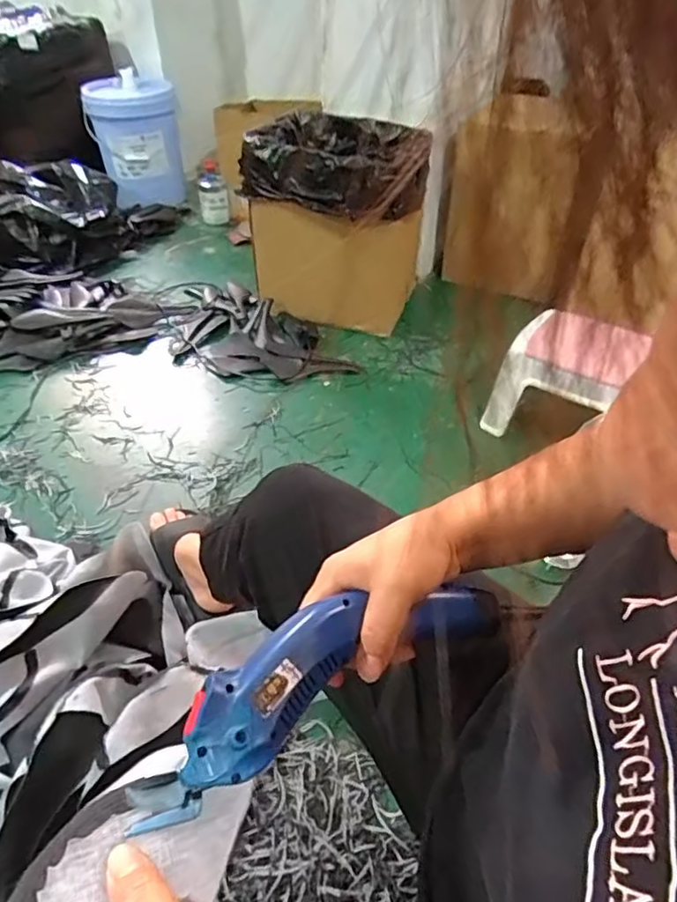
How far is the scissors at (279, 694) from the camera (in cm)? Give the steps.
Edge pixels: (127, 829), (490, 594)
Real span across the line of sight ≈ 25.1 cm
Apparent span = √((490 − 127)² + (829 − 594)²) = 432 px
Focal length ≈ 580 px
Depth = focal length × real span ÷ apparent span = 580 × 25.1 ÷ 432 = 33.7 cm
